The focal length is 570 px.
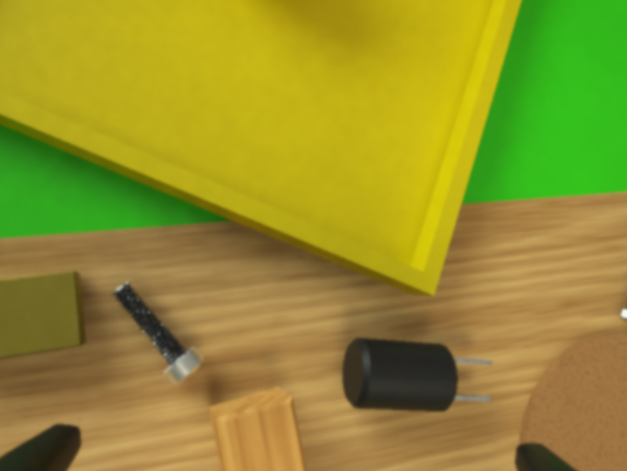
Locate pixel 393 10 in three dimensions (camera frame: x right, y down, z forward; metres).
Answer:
(0.033, -0.093, 0.231)

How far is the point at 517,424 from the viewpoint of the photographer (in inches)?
8.97

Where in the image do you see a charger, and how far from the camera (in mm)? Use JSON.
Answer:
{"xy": [402, 375], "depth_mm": 191}

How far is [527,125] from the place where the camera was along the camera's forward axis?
0.25 meters

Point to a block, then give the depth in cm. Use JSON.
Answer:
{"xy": [8, 317], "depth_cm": 17.0}

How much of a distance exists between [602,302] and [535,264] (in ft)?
0.12

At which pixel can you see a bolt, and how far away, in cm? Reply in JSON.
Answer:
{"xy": [159, 337], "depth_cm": 18.6}

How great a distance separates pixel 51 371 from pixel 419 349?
0.12 m

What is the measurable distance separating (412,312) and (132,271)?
10.4 cm

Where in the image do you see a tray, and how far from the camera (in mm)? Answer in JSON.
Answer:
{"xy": [231, 47], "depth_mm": 210}

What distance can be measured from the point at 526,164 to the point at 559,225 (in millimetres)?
30

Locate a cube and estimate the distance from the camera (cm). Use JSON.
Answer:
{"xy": [258, 442], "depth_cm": 17.6}

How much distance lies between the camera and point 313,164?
21.4cm

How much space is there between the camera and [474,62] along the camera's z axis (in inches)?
9.40

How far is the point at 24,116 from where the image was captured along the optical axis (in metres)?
0.18

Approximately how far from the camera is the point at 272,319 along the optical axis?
0.21 metres

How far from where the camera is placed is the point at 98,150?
18.1 centimetres

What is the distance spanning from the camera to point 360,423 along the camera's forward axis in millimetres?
210

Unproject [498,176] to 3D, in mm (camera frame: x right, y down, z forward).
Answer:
(78, -25, 240)
